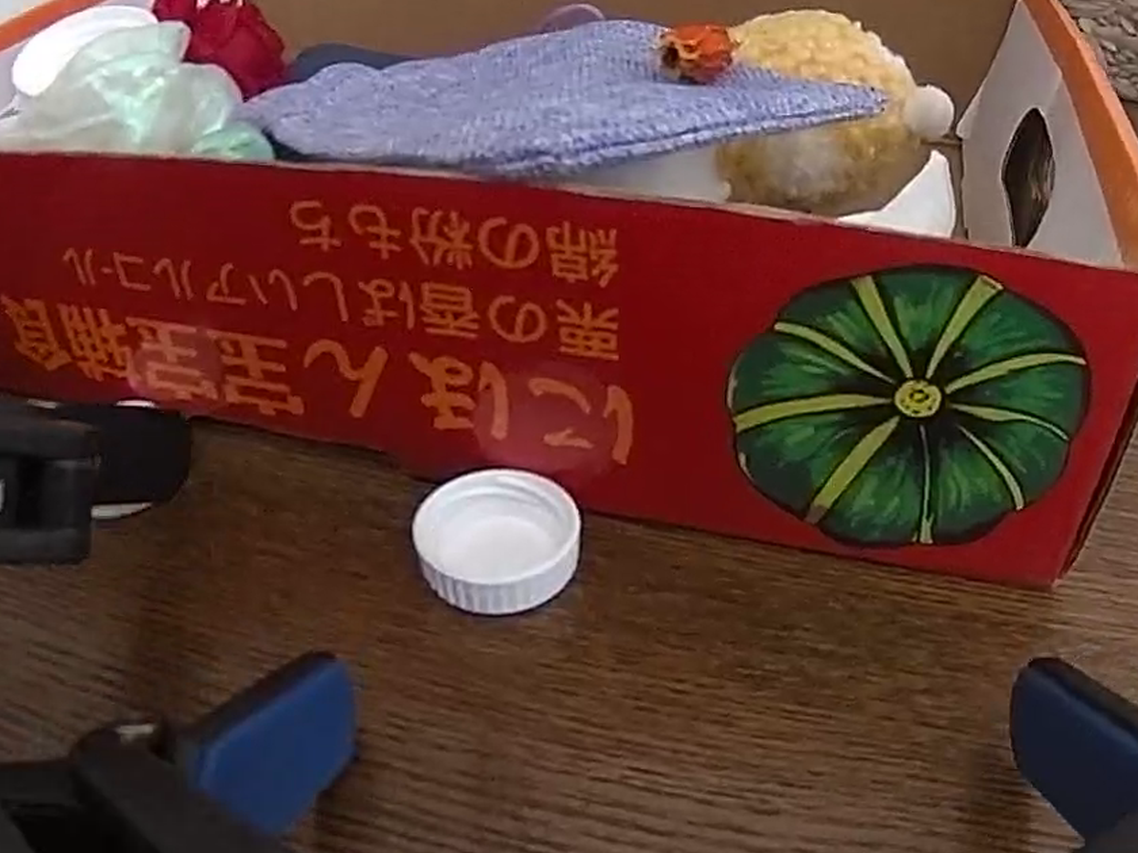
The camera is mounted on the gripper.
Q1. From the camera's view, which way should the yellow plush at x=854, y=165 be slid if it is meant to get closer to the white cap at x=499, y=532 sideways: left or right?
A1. left

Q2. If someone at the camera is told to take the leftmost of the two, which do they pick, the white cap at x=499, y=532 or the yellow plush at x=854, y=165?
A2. the white cap

